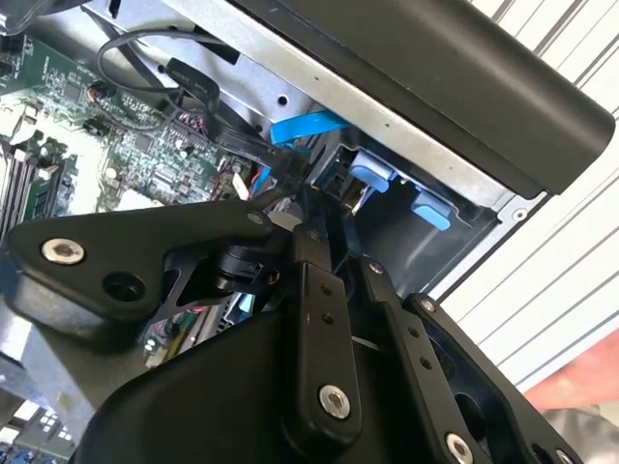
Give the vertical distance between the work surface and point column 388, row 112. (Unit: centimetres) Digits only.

16.3

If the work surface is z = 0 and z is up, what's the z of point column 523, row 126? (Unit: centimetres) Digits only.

16.3

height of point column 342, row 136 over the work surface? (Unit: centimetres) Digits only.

14.8

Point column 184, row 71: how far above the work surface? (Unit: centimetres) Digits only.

12.7

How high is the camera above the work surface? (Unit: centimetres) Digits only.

29.5

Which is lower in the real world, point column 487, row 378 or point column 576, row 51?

point column 576, row 51

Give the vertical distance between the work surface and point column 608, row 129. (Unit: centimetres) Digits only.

16.0

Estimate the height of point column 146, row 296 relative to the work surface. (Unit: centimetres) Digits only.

24.2

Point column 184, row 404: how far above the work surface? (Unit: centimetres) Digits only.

25.8

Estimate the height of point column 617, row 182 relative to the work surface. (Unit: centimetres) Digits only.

0.0

